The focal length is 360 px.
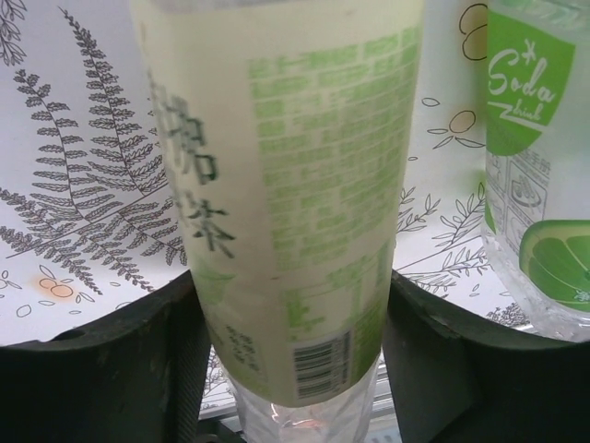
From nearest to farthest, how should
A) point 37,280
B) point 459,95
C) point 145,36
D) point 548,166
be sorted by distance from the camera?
point 145,36 → point 548,166 → point 459,95 → point 37,280

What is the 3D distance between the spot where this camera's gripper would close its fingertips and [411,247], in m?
0.051

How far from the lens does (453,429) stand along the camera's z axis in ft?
0.236

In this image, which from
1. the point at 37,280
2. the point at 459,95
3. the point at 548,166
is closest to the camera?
the point at 548,166

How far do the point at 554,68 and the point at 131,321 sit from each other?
107mm

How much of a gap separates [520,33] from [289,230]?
6.8cm

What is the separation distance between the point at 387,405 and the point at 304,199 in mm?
238

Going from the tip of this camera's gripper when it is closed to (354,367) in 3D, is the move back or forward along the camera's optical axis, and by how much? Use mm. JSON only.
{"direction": "back", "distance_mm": 46}

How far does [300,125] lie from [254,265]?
0.100 ft

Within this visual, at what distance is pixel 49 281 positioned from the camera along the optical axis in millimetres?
151

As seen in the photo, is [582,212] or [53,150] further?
[53,150]

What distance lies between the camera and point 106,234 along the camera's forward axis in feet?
0.451

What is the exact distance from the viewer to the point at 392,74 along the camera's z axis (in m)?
0.063

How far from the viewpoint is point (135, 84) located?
103mm

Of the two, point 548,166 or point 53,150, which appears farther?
point 53,150

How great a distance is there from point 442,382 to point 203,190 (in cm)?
6.2

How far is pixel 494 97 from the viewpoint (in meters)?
0.097

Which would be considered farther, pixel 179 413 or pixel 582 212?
pixel 179 413

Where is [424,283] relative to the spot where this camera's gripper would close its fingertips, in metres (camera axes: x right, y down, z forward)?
(0.061, 0.010, 0.020)

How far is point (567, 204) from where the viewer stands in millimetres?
82

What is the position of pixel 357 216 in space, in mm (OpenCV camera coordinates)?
(13, -1, 74)

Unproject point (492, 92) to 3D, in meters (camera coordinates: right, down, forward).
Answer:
(0.055, -0.035, 0.097)

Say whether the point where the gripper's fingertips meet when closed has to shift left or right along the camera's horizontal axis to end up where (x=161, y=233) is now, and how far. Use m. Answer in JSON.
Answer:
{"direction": "left", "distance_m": 0.051}

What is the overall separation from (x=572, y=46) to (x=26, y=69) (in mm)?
130

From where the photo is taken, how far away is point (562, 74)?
0.230 feet

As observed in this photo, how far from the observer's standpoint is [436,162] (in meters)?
0.128

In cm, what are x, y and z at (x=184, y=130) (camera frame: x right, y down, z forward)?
(-1.9, -1.6, 6.3)
